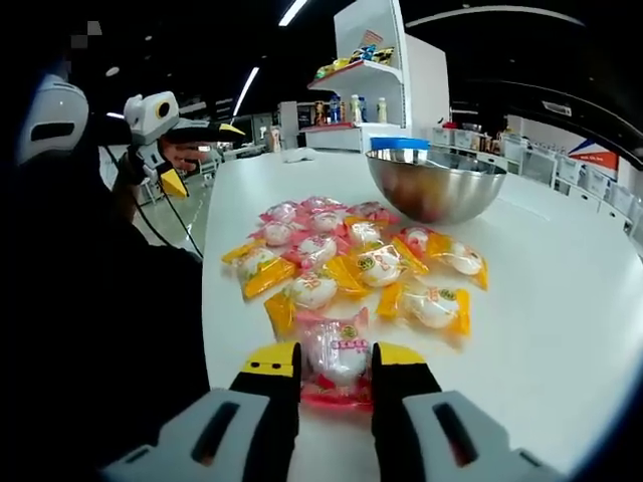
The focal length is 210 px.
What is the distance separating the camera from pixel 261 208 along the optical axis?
0.36m

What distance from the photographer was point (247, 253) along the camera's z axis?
19.9 centimetres

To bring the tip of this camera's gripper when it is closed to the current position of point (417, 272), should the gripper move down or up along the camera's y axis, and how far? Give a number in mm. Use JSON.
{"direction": "up", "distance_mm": 29}

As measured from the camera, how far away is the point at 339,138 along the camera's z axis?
3.811 ft

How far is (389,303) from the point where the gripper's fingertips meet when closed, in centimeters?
3.4

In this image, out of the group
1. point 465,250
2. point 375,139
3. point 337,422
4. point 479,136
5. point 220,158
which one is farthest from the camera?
point 220,158

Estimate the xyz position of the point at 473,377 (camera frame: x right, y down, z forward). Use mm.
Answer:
(87, 82, 87)

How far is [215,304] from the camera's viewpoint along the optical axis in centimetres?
15.9

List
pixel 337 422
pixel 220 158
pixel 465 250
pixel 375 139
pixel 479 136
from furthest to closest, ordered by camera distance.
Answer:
pixel 220 158, pixel 479 136, pixel 375 139, pixel 465 250, pixel 337 422

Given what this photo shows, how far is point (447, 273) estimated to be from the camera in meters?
0.17

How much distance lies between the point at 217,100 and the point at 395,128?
6.71m

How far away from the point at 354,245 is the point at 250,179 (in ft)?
1.83

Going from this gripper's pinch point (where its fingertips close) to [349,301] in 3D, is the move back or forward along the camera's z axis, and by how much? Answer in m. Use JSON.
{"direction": "forward", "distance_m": 0.030}

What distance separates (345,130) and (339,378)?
1.21 metres

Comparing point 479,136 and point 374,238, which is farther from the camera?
point 479,136

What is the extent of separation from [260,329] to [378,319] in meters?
0.09

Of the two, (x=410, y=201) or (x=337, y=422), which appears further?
(x=410, y=201)

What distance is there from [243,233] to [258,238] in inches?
2.59

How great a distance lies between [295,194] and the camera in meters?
0.43

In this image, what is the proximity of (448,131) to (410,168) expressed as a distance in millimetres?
2780

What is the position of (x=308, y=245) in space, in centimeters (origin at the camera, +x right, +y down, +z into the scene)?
(-2.1, 0.4, 20.1)

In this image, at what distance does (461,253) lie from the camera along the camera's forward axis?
16.6 cm

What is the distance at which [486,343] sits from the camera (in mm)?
104

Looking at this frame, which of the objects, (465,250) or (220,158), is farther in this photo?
(220,158)

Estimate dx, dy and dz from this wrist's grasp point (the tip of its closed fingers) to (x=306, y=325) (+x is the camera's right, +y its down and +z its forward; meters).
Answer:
(-0.025, -0.007, -0.013)

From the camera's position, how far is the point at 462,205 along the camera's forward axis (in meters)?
0.19

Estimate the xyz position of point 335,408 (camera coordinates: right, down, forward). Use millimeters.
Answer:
(2, 83, 81)
